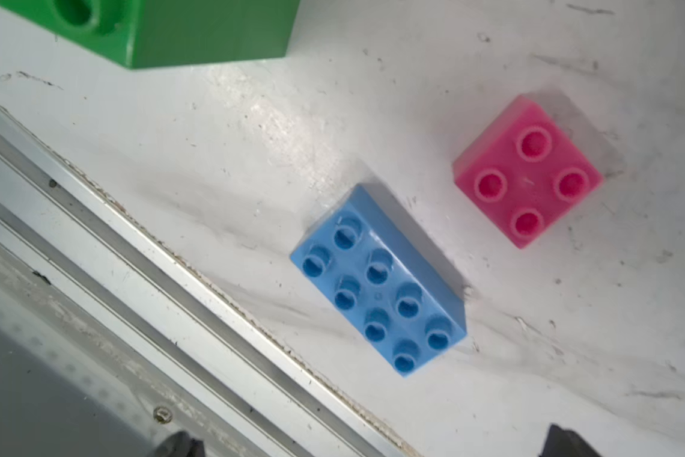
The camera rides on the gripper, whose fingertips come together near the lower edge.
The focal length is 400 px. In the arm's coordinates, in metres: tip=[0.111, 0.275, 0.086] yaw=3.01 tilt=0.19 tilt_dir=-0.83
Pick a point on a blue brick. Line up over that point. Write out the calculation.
Blue brick: at (377, 282)
Where the gripper would land: (396, 320)
Gap right in the image ~ -0.007 m
Gap up in the image ~ 0.015 m
Image right, in the arm's axes = (cos(yaw), sin(yaw)) = (cos(3.01), sin(3.01)) = (-0.991, 0.131)
Image up, in the arm's axes = (-sin(yaw), cos(yaw)) = (-0.131, -0.991)
Move = gap right * image right + gap up * image up = -0.007 * (-0.991, 0.131) + 0.015 * (-0.131, -0.991) = (0.005, -0.016) m
Target = tip + move = (0.111, 0.275) + (0.005, -0.016) = (0.116, 0.259) m
Length of the move = sqrt(0.005**2 + (-0.016)**2) = 0.017 m
Lined up already (within 0.02 m)? 0.017 < 0.02, so yes
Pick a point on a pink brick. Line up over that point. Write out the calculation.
Pink brick: at (526, 176)
Where the gripper would land: (396, 320)
Gap right in the image ~ 0.038 m
Gap up in the image ~ 0.052 m
Image right, in the arm's axes = (cos(yaw), sin(yaw)) = (cos(3.01), sin(3.01)) = (-0.991, 0.131)
Image up, in the arm's axes = (-sin(yaw), cos(yaw)) = (-0.131, -0.991)
Move = gap right * image right + gap up * image up = 0.038 * (-0.991, 0.131) + 0.052 * (-0.131, -0.991) = (-0.044, -0.047) m
Target = tip + move = (0.111, 0.275) + (-0.044, -0.047) = (0.067, 0.228) m
Length of the move = sqrt((-0.044)**2 + (-0.047)**2) = 0.064 m
Lined up already (within 0.02 m)? 0.064 >= 0.02, so no
